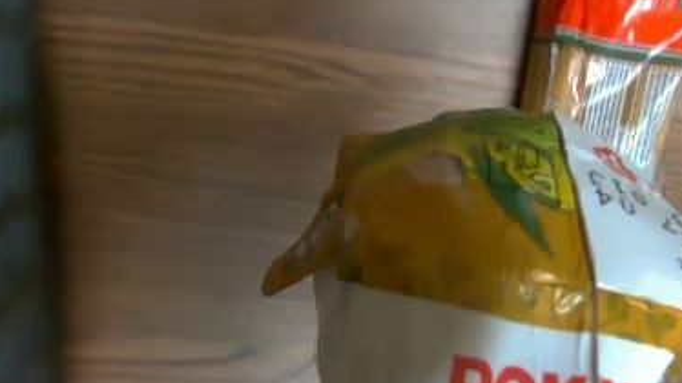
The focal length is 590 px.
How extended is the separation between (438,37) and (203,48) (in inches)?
4.35

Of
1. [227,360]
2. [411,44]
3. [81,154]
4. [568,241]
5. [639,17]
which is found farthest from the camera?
[227,360]

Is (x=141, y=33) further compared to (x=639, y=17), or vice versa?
(x=141, y=33)

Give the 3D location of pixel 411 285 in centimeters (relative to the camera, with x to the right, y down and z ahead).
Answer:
(0.7, 1.0, 6.1)

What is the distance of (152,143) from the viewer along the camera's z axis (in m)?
0.30

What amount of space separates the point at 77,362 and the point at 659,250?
341 millimetres

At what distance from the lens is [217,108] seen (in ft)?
0.97

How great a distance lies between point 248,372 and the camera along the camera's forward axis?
33.8cm

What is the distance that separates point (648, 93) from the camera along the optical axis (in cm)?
25.0

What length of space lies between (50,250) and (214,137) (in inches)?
3.70

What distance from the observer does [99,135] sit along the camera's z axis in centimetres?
30.6

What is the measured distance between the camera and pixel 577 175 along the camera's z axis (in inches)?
2.63

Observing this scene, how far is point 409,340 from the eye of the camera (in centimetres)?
6.1

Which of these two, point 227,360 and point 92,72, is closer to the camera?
point 92,72

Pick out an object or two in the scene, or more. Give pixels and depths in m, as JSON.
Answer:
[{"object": "pouch", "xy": [524, 320], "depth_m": 0.057}]

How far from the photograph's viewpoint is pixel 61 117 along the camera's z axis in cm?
30.5

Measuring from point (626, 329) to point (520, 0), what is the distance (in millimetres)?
242

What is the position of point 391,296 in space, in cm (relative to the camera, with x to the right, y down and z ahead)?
(0.5, 1.1, 6.2)
